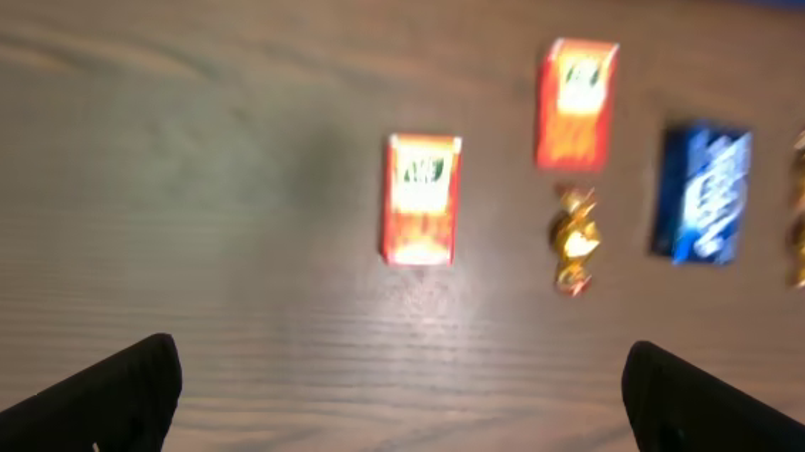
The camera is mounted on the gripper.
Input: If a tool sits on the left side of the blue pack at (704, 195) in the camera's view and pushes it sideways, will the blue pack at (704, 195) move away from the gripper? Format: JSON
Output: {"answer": "yes"}
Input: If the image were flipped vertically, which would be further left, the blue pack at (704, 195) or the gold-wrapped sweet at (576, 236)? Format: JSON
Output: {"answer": "the gold-wrapped sweet"}
